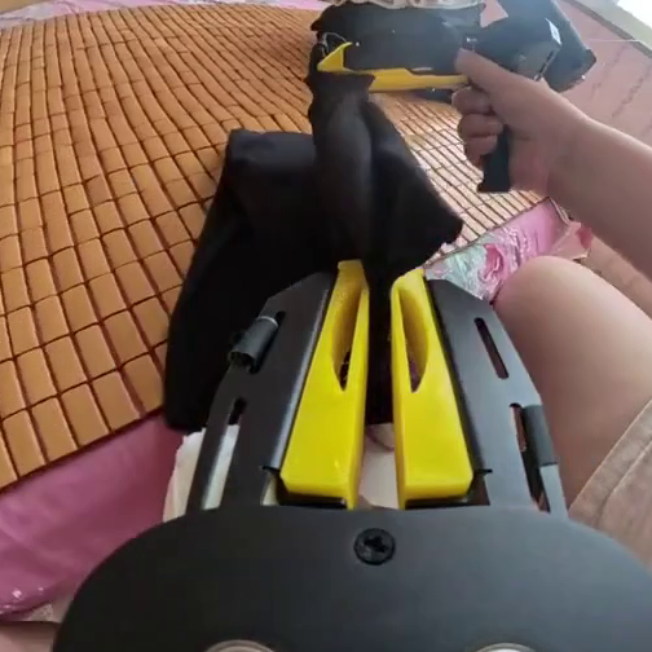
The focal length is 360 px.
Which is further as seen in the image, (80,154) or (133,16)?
(133,16)

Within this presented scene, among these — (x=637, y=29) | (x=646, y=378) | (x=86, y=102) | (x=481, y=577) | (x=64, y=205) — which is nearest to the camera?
(x=481, y=577)

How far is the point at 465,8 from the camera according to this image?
0.587 metres

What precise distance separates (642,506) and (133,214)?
0.511 m

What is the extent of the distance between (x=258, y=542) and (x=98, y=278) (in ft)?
1.052

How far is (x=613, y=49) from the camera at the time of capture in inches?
35.88

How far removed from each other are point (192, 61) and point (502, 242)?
0.633 meters

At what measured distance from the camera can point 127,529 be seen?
0.225m

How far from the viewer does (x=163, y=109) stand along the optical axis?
1.464ft

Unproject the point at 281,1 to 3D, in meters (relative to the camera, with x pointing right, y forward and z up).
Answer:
(-0.193, 0.872, 1.017)

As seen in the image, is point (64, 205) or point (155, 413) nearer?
point (155, 413)

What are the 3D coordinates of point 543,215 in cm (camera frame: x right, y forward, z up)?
(39.6, 56.3, 19.3)

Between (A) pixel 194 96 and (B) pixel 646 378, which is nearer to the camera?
(B) pixel 646 378

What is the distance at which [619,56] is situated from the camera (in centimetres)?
91.1

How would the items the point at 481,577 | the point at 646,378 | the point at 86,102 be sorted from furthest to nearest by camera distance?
1. the point at 86,102
2. the point at 646,378
3. the point at 481,577

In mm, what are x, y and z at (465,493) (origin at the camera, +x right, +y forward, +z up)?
(25, 64, -33)

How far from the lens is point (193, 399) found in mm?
268

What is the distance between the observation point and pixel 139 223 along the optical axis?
340mm

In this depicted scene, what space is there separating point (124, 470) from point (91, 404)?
5.4cm

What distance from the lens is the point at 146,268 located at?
318mm

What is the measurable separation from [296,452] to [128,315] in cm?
27.4

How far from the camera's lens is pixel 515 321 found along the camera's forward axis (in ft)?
1.352

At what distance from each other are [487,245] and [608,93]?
4.643 ft
